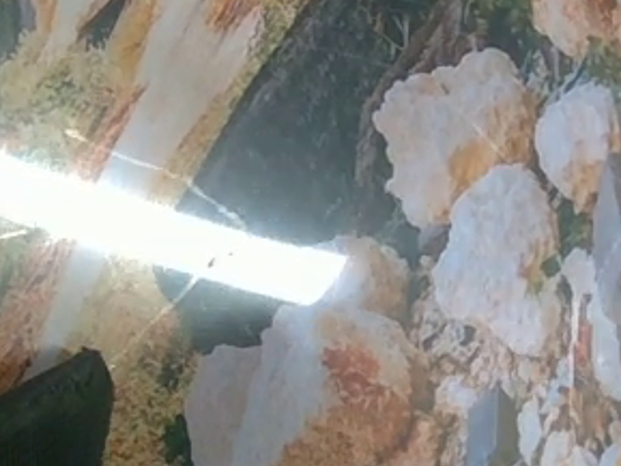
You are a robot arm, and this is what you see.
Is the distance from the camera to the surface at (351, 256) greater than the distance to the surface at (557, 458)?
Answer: no
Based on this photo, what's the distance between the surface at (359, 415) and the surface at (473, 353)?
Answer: 33 millimeters
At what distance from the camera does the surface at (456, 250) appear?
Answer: 202 millimeters
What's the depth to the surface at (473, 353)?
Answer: 205 millimeters
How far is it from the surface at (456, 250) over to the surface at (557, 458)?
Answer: 61 millimeters
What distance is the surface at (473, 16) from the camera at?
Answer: 205 millimeters
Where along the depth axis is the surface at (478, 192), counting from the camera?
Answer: 205 millimeters
